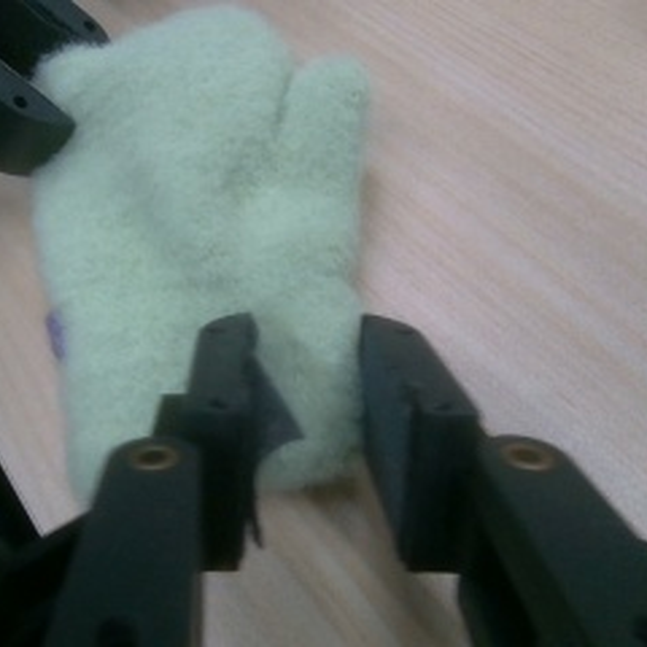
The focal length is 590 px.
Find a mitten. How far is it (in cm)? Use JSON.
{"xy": [206, 203], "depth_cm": 9.9}
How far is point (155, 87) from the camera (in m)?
0.110
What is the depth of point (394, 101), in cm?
14.7
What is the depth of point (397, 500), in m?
0.073
